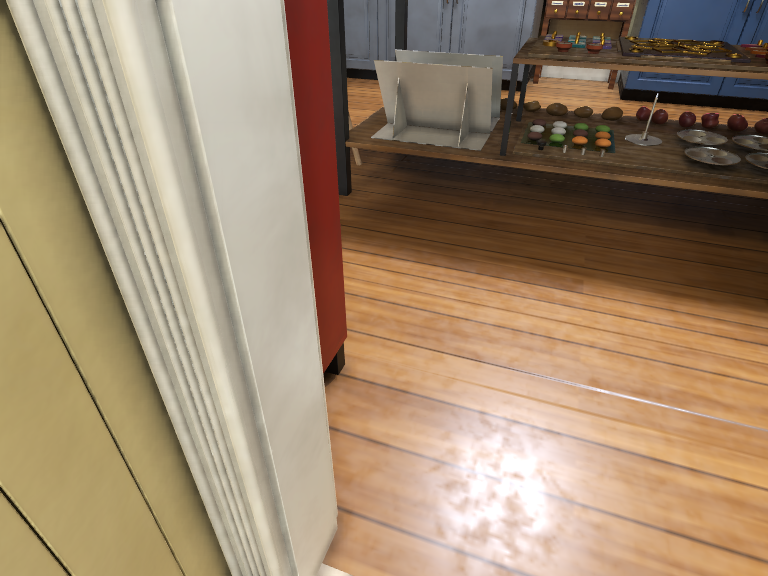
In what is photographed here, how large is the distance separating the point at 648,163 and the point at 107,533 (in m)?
1.713

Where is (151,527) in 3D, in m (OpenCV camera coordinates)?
(-0.249, 0.256, 0.512)

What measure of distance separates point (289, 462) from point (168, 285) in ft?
0.932

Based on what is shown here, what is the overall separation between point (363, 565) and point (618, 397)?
652mm

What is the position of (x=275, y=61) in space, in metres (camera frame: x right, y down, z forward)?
(-0.086, -0.179, 0.379)

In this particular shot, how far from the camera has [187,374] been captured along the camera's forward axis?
17.36 inches

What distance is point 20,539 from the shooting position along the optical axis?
1.205ft

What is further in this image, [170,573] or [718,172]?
[718,172]

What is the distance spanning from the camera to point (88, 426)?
407 millimetres

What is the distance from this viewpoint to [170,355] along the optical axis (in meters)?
0.434

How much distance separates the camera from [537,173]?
6.911ft

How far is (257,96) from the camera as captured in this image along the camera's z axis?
36.6 cm

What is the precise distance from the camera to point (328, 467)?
27.75 inches

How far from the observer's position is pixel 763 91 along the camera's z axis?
9.155 feet

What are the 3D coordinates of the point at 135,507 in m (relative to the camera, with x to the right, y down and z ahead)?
(-0.250, 0.221, 0.482)

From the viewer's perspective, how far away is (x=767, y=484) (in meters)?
0.883

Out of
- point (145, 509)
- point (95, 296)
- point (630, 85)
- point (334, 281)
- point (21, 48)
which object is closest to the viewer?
point (21, 48)

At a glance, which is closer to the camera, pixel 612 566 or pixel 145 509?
pixel 145 509

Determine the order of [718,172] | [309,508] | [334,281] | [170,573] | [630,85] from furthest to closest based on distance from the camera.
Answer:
1. [630,85]
2. [718,172]
3. [334,281]
4. [309,508]
5. [170,573]

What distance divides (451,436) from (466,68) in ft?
4.042

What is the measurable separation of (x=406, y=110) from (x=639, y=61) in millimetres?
811

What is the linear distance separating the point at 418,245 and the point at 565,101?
6.965ft

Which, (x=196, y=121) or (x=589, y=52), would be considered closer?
(x=196, y=121)
